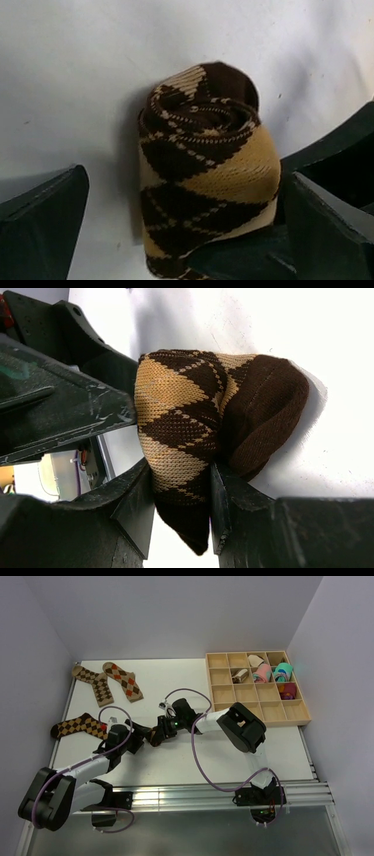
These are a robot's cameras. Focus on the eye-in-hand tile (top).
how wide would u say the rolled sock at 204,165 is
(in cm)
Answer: 5.7cm
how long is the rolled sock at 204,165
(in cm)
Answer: 8.2cm
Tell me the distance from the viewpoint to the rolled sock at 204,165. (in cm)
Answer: 14.1cm
